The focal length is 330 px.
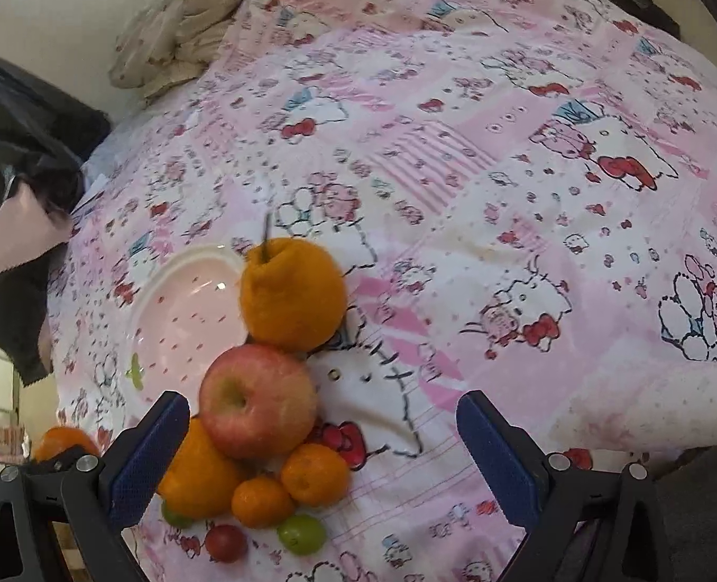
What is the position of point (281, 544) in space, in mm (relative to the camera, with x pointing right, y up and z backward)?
(-50, -185, -179)

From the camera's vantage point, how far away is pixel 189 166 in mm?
462

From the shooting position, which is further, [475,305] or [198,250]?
[198,250]

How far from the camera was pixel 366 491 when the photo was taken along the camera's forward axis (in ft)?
0.606

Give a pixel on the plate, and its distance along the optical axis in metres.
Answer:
(177, 315), 0.326 metres

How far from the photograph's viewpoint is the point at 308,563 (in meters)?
0.168

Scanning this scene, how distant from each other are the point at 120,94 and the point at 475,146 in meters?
1.550

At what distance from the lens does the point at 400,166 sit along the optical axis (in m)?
0.289

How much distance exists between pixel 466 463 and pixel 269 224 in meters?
0.287

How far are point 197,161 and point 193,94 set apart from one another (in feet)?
1.351

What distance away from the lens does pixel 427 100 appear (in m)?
0.320

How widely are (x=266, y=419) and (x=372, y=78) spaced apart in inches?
16.76

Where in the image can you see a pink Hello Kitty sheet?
[495, 188]

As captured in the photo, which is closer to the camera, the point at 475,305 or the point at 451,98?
the point at 475,305

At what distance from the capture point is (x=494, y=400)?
0.186 meters

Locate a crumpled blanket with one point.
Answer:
(177, 25)

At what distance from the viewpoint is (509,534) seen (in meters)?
0.139

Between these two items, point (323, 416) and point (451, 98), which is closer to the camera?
point (323, 416)

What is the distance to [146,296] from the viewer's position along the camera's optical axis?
33.1 cm

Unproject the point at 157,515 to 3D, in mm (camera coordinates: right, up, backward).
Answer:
(-187, -218, -213)
